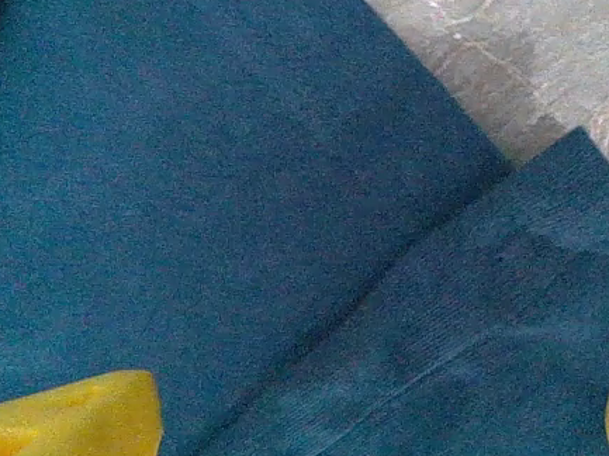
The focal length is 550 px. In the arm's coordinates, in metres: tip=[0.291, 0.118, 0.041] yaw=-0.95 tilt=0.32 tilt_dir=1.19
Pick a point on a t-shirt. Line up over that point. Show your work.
T-shirt: at (207, 137)
Spot straight below the gripper: (402, 336)
Offset right in the picture ≈ -0.041 m
Offset up in the picture ≈ 0.040 m
Picture right, in the arm's axes = (cos(yaw), sin(yaw)) = (cos(-0.95), sin(-0.95)) = (0.582, -0.813)
Picture up, in the arm's axes = (-sin(yaw), cos(yaw)) = (0.813, 0.582)
Move = offset right * picture right + offset up * picture up = -0.041 * (0.582, -0.813) + 0.040 * (0.813, 0.582) = (0.009, 0.057) m
New position = tip + move = (0.291, 0.118) + (0.009, 0.057) = (0.300, 0.175) m
Length of the move = sqrt(0.009^2 + 0.057^2) = 0.058 m
Lined up to begin with (within 0.02 m)? 0.058 >= 0.02, so no
